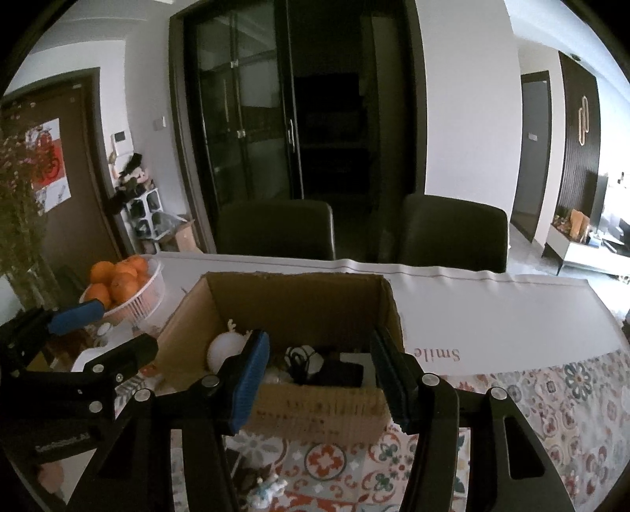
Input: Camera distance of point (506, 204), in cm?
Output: 108.0 cm
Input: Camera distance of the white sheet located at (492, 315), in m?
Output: 0.380 m
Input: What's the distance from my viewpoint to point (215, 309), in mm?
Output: 317 mm
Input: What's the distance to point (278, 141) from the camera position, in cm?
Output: 130.1 cm
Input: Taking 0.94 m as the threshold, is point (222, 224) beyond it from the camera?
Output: no
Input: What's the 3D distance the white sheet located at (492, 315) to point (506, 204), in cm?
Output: 115.0 cm
